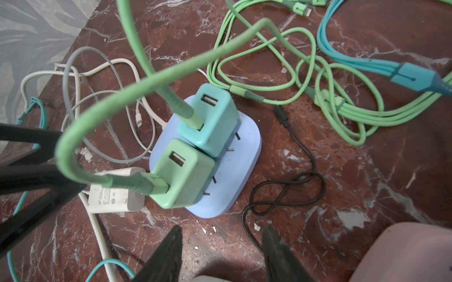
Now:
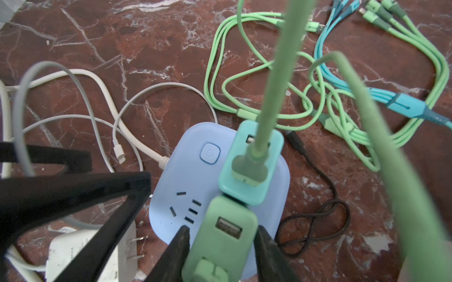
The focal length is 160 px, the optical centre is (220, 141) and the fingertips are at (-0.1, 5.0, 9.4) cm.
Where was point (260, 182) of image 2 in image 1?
[200, 127]
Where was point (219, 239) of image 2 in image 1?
[169, 165]
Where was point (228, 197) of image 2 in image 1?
[182, 140]
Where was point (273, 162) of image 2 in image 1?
[216, 114]
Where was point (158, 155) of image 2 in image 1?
[164, 122]
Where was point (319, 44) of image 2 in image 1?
[324, 18]
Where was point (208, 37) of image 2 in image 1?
[218, 22]
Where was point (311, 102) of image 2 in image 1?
[297, 75]
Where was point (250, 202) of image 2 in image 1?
[195, 143]
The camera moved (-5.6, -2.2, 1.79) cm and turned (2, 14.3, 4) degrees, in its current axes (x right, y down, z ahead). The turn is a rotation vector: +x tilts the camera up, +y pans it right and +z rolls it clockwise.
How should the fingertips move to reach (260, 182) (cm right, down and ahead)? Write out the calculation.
Same point in image 1: (200, 127)
Lens distortion: small
Corrected for the turn = (200, 127) rotated by (-2, -14.3, -4) degrees = (157, 135)
Disparity in x = 157 - 260 = -103 px
Pixels from centre = 157 - 220 = -63 px
Depth = (focal length * move right - pixels from centre * move ahead) / disparity = (160 * (-5.6) - (-63) * 1.79) / (-103) = (-896 - (-112.77)) / (-103) = -783.23 / (-103) = 7.6 cm
Right of the camera = (x - centre x) * depth / focal length = (260 - 220) * 7.6 / 160 = 1.9 cm
Down from the camera = (y - centre y) * depth / focal length = (182 - 141) * 7.6 / 160 = 1.9 cm
From the fingertips = (right, down, depth) - fingertips = (1.9, 1.9, 7.6) - (-0.1, 5.0, 9.4) = (2.0, -3.1, -1.8) cm
Would closing now pinch that exact spot? no
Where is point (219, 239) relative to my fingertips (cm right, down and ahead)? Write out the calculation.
Same point in image 1: (169, 165)
Lens distortion: small
Corrected for the turn = (169, 165) rotated by (-2, -14.3, -4) degrees = (122, 180)
Disparity in x = 122 - 219 = -97 px
Pixels from centre = 122 - 220 = -98 px
Depth = (focal length * move right - pixels from centre * move ahead) / disparity = (160 * (-5.6) - (-98) * 1.79) / (-97) = (-896 - (-175.42)) / (-97) = -720.58 / (-97) = 7.4 cm
Right of the camera: about 0.0 cm
Down from the camera: about 4.3 cm
From the fingertips = (right, down, depth) - fingertips = (0.0, 4.3, 7.4) - (-0.1, 5.0, 9.4) = (0.1, -0.7, -2.0) cm
Would closing now pinch that exact spot? maybe
